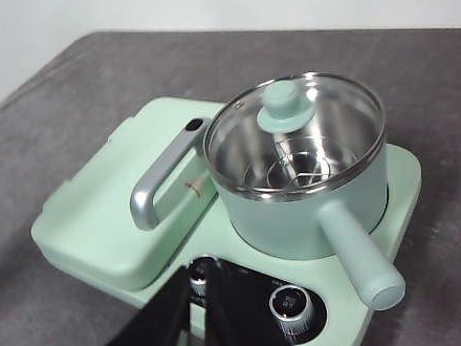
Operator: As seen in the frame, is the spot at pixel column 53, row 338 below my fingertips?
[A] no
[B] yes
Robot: B
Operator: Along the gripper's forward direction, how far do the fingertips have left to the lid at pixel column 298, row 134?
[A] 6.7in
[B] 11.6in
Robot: B
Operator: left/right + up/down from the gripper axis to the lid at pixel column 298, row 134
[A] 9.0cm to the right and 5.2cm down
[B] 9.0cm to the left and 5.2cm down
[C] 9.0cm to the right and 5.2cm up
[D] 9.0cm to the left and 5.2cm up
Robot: A
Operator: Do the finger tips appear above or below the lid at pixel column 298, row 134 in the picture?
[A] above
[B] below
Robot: B
